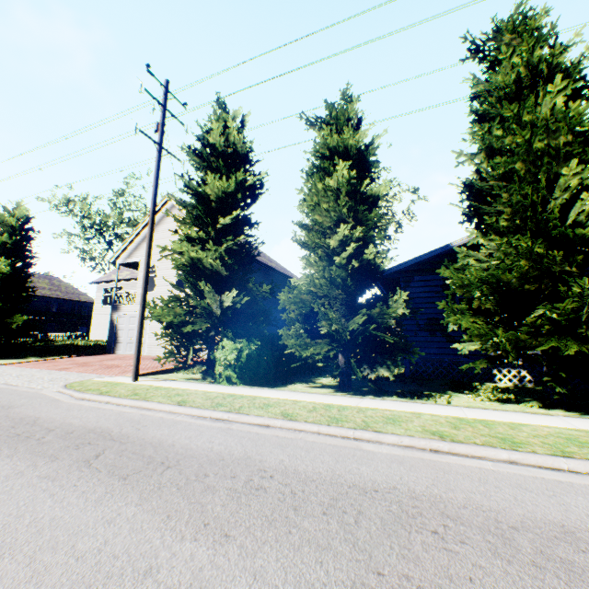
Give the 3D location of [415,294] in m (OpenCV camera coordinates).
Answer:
(5.18, -0.02, 12.62)

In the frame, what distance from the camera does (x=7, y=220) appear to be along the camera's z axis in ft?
64.9

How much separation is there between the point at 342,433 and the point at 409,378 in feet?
26.4

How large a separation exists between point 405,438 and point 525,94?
31.9 feet

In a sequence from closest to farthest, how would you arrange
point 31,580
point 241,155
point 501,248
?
point 31,580
point 501,248
point 241,155

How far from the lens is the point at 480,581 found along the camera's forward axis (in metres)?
1.89

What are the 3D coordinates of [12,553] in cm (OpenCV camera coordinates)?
(-196, 180, 204)

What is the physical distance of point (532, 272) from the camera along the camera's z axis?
7.17 metres

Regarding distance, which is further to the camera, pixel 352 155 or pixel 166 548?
pixel 352 155

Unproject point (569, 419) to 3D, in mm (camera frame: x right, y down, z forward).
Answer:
(5568, 2527, 5969)

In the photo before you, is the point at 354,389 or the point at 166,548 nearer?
the point at 166,548

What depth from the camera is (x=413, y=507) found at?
2750 mm

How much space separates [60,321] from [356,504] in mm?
62851

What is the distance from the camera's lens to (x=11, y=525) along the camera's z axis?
234 cm

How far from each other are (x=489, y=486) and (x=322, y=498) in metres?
1.89

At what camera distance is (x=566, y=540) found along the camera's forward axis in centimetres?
232

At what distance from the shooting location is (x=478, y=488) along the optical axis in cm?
317

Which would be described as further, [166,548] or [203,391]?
[203,391]

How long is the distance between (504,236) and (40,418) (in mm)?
11586

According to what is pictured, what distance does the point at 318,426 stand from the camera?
5.02 meters

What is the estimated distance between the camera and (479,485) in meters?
3.23

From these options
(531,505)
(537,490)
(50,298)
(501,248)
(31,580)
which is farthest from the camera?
(50,298)

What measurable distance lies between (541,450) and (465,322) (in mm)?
4023
